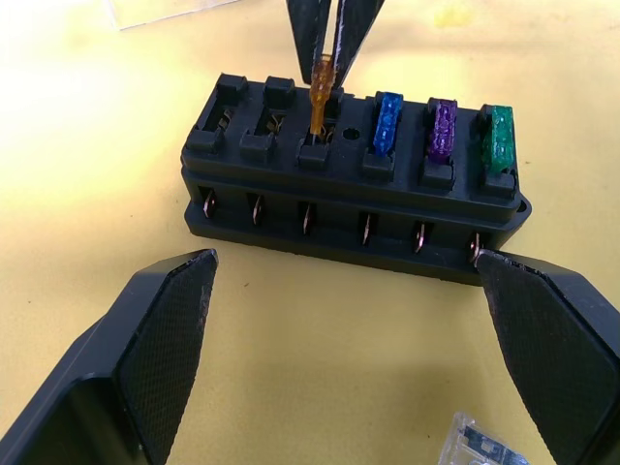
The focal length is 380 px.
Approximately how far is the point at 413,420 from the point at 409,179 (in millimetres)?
61

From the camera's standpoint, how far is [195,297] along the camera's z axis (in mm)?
86

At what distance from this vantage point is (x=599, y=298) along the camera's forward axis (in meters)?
0.07

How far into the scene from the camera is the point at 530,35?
0.582 ft

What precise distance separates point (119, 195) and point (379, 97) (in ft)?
0.31

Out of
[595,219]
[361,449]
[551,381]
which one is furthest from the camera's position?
[595,219]

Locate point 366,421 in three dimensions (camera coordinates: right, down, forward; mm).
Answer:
(14, 47, 94)

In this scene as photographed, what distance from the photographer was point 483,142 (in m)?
0.11

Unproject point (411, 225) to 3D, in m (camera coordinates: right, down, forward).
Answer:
(0.029, -0.002, 0.109)

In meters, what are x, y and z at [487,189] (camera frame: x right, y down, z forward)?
(0.046, -0.011, 0.099)

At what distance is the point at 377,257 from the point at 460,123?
0.155 feet

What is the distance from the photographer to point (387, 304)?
0.365ft

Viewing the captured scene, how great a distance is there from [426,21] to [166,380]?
0.19 m

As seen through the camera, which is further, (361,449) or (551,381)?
(361,449)

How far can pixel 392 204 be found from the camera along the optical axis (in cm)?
10.6

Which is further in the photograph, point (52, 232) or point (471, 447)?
point (52, 232)

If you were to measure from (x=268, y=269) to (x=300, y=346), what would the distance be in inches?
1.03

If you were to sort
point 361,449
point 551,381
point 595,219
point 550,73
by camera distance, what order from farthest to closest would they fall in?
point 550,73, point 595,219, point 361,449, point 551,381

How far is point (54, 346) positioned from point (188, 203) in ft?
0.18

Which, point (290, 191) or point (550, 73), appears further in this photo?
point (550, 73)

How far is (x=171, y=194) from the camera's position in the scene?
0.13 metres

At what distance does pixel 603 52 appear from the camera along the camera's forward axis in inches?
6.66

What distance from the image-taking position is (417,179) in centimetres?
10.3
